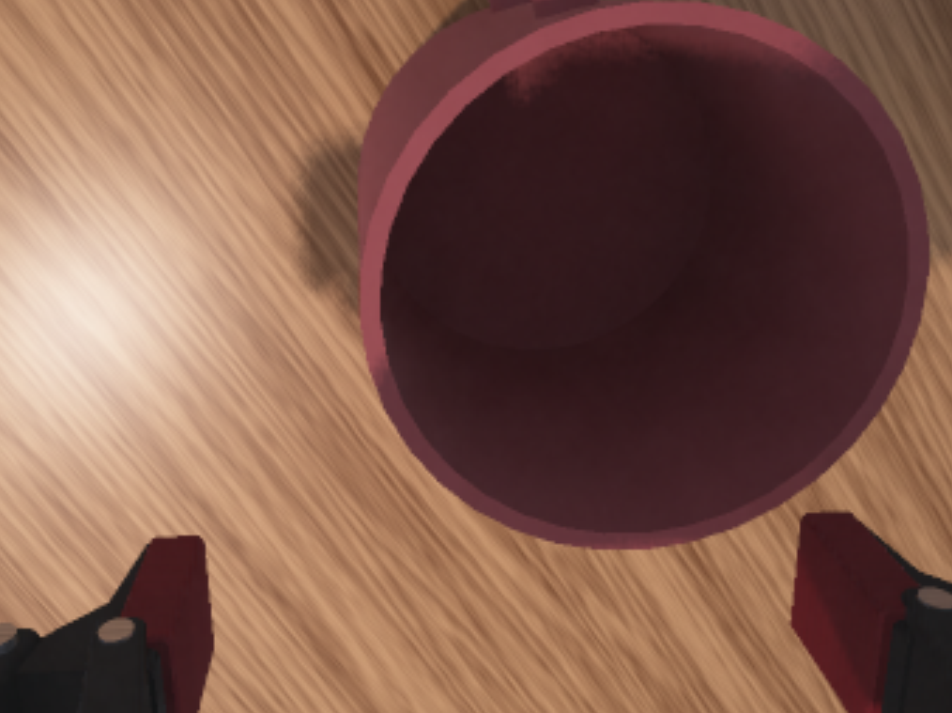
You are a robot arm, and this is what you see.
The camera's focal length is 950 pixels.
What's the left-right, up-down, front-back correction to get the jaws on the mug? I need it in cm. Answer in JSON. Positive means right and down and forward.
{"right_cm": 3.7, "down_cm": -3.6, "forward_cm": 8.1}

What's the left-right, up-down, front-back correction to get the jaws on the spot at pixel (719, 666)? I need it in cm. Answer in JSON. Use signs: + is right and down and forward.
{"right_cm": 7.3, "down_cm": 8.6, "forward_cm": 8.6}

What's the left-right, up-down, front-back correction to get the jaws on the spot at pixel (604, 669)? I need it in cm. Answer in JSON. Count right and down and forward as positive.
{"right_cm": 4.1, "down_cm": 8.6, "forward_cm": 8.5}

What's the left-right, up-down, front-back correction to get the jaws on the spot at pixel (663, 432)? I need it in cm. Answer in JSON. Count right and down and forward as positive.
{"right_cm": 3.3, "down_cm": -1.1, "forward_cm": 3.0}

